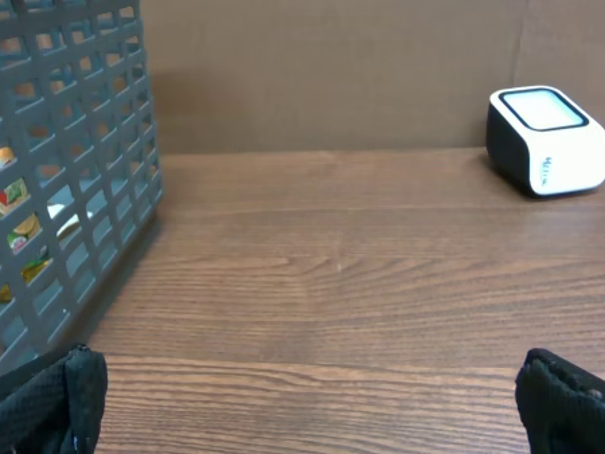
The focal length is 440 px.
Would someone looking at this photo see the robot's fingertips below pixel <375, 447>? No.
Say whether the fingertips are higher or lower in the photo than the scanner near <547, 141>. Lower.
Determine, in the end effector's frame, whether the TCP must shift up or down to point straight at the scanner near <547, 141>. Down.
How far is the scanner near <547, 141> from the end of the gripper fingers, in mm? 434 millimeters.
